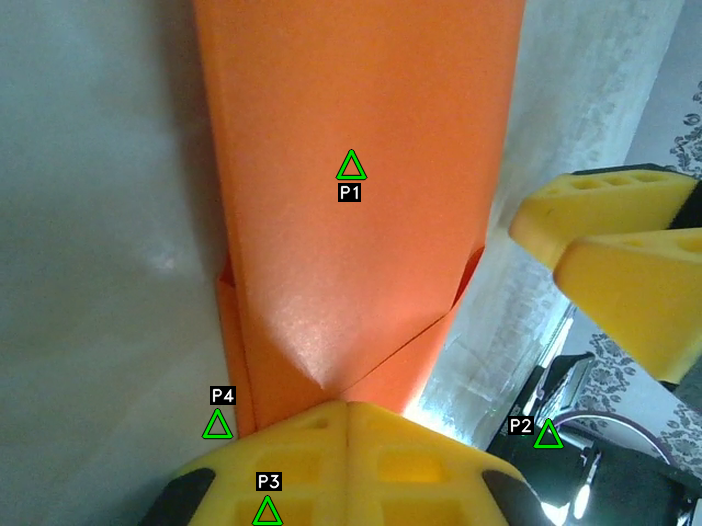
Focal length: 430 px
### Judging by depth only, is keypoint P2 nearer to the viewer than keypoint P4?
no

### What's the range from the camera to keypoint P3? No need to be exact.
roughly 6 cm

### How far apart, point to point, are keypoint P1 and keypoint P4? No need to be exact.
roughly 5 cm

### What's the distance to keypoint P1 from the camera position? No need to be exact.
roughly 7 cm

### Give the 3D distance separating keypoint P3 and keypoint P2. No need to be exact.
roughly 43 cm

